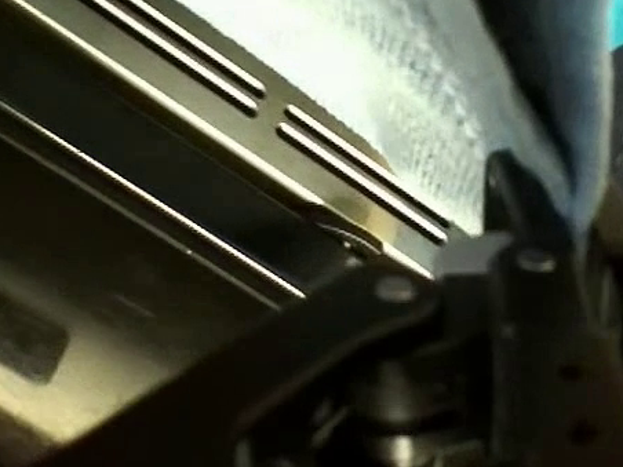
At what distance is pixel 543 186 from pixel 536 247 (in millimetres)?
15

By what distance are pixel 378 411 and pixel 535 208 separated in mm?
40

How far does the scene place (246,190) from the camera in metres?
0.463

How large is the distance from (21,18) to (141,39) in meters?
0.055

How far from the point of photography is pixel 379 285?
0.400 feet

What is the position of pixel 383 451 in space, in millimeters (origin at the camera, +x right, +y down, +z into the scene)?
(9, 26, 127)

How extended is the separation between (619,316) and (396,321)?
0.035m

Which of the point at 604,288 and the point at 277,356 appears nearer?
the point at 277,356

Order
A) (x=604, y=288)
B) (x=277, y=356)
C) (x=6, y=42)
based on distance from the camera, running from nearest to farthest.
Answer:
(x=277, y=356), (x=604, y=288), (x=6, y=42)

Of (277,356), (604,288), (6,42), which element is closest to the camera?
(277,356)

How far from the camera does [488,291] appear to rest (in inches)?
4.92

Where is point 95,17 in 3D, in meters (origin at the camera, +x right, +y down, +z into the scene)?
(-0.098, -0.099, 0.462)

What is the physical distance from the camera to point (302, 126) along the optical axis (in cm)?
50.1

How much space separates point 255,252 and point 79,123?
3.72 inches

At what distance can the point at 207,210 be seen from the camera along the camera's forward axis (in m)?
0.450

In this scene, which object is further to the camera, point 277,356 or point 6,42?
point 6,42

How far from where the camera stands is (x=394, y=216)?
508 millimetres

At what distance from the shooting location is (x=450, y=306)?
0.128 metres

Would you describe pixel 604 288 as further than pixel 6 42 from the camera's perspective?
No

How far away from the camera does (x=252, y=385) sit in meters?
0.106

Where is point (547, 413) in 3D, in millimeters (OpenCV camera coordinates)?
(22, 16, 93)

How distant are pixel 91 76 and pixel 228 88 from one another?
68 mm

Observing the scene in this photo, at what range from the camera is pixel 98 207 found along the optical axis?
1.462 feet
